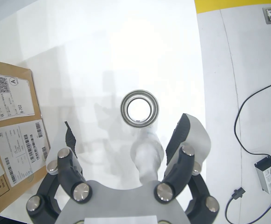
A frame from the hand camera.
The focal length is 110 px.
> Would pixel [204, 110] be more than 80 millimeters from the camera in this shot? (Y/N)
Y.
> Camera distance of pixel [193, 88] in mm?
197 millimeters.
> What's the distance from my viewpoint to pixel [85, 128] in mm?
228 millimeters.
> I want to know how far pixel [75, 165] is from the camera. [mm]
75 millimeters.
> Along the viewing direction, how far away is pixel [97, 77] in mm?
209 millimeters.
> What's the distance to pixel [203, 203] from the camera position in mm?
65 millimeters.
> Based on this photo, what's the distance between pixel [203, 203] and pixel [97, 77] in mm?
218 millimeters.
